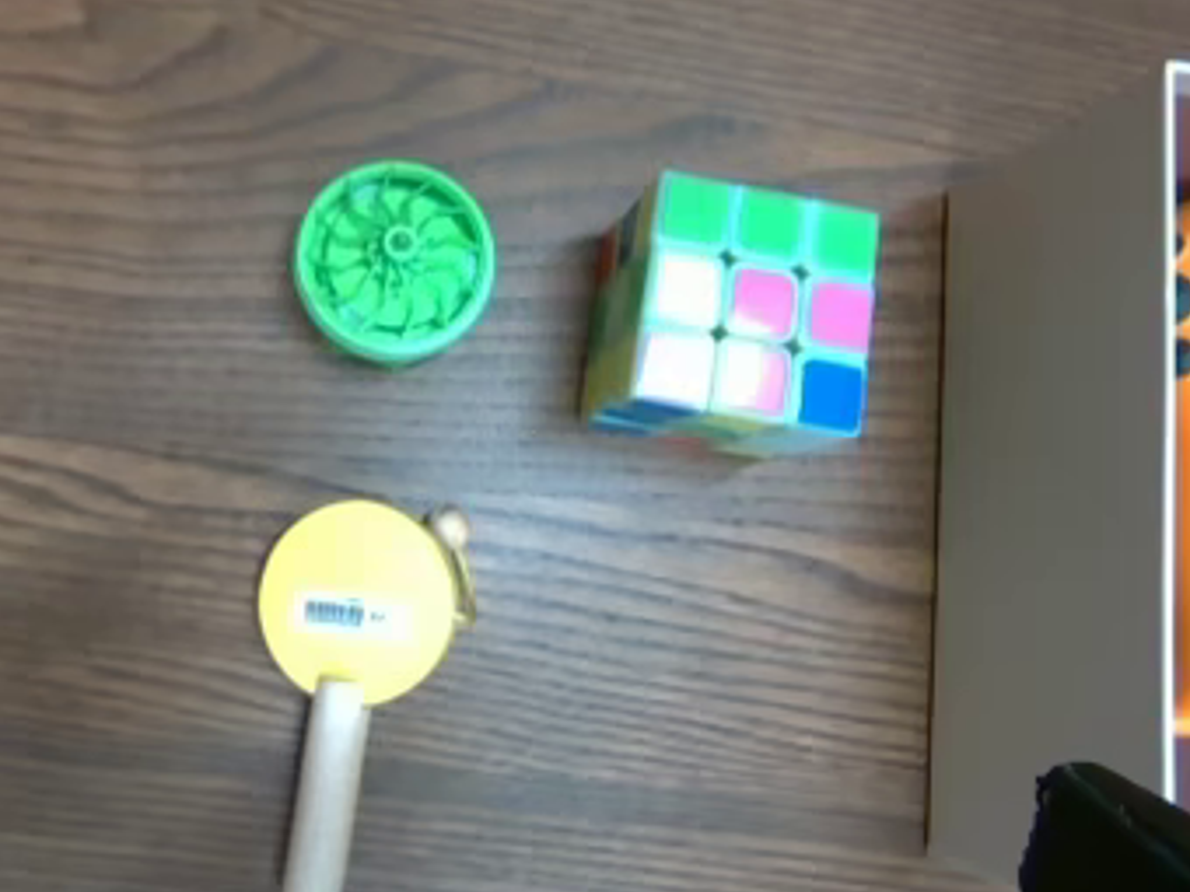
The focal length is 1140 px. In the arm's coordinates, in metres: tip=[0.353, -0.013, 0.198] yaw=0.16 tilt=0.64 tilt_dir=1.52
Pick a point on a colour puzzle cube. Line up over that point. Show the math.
Colour puzzle cube: at (729, 355)
Going straight down, the gripper lands at: (359, 660)
Error right in the image ≈ 0.081 m
Error up in the image ≈ 0.071 m
Image right, in the arm's axes = (cos(yaw), sin(yaw)) = (cos(0.16), sin(0.16)) = (0.987, 0.159)
Image up, in the arm's axes = (-sin(yaw), cos(yaw)) = (-0.159, 0.987)
Move = error right * image right + error up * image up = 0.081 * (0.987, 0.159) + 0.071 * (-0.159, 0.987) = (0.069, 0.083) m
New position = tip + move = (0.353, -0.013) + (0.069, 0.083) = (0.422, 0.070) m
Distance to move = sqrt(0.069^2 + 0.083^2) = 0.108 m
Lined up before moving (within 0.02 m)? 0.108 >= 0.02, so no
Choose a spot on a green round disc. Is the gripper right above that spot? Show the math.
Green round disc: at (393, 236)
Going straight down, the gripper lands at: (359, 660)
Error right in the image ≈ 0.005 m
Error up in the image ≈ 0.107 m
Image right, in the arm's axes = (cos(yaw), sin(yaw)) = (cos(0.16), sin(0.16)) = (0.987, 0.159)
Image up, in the arm's axes = (-sin(yaw), cos(yaw)) = (-0.159, 0.987)
Move = error right * image right + error up * image up = 0.005 * (0.987, 0.159) + 0.107 * (-0.159, 0.987) = (-0.012, 0.106) m
New position = tip + move = (0.353, -0.013) + (-0.012, 0.106) = (0.341, 0.093) m
Distance to move = sqrt((-0.012)^2 + 0.106^2) = 0.107 m
Lined up (within 0.02 m)? 0.107 >= 0.02, so no
